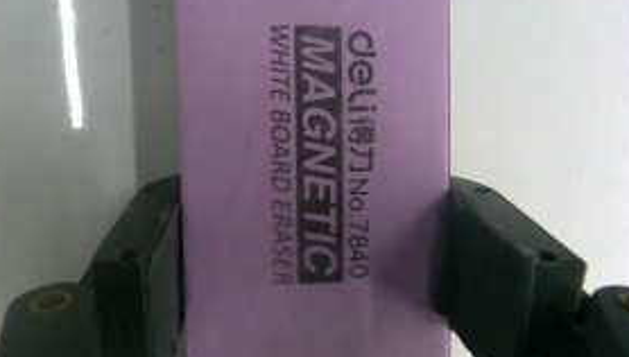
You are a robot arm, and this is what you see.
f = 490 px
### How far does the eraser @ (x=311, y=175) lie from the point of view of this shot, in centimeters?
~9.1 centimeters

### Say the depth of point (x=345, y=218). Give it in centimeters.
~9.3 centimeters

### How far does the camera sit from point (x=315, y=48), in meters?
~0.090 meters

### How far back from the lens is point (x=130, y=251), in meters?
~0.071 meters

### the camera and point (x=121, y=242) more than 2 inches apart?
Yes

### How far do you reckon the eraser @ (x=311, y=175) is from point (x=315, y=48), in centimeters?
~2.3 centimeters

